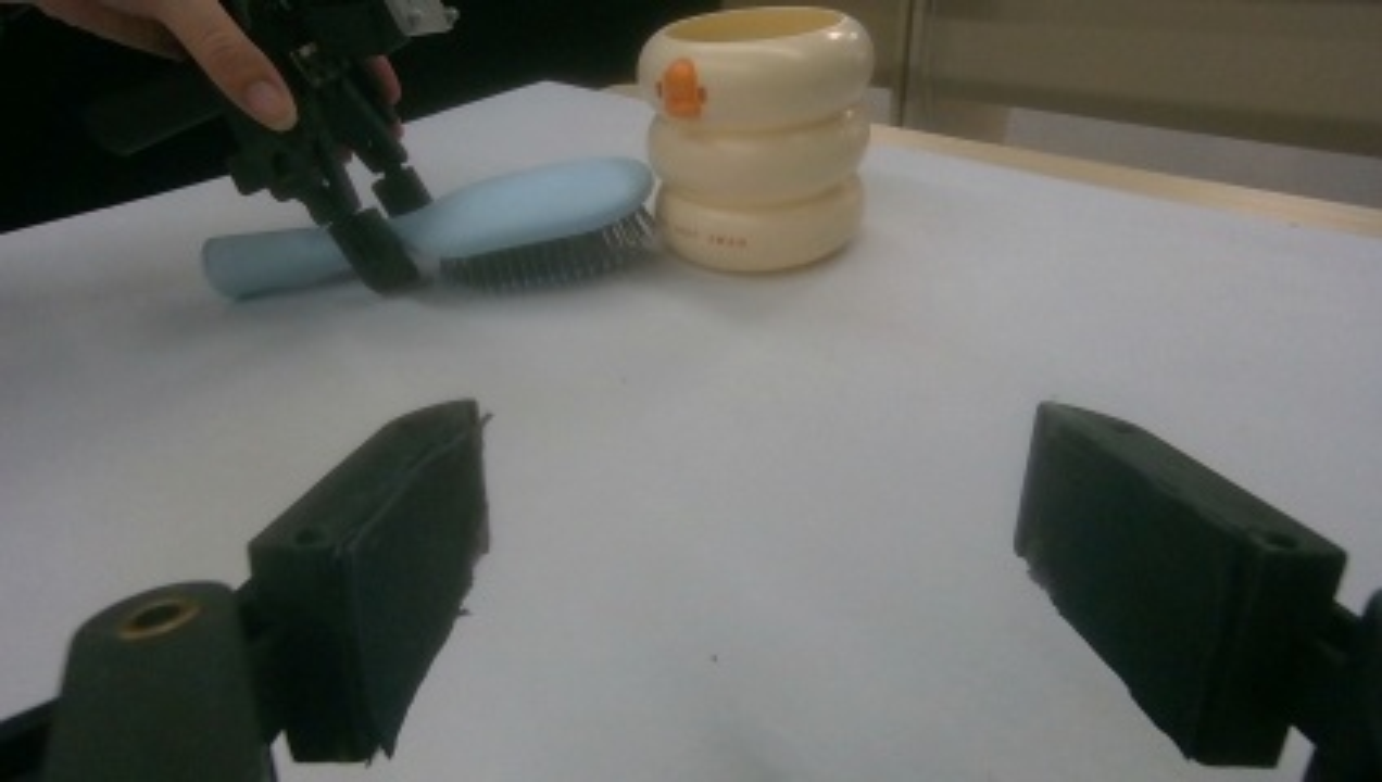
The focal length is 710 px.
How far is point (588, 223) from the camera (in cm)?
33.4
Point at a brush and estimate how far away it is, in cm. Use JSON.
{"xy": [539, 226], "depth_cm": 32.8}
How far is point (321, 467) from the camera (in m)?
0.25
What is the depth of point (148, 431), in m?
0.27
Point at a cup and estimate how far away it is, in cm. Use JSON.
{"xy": [754, 73], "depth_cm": 28.1}
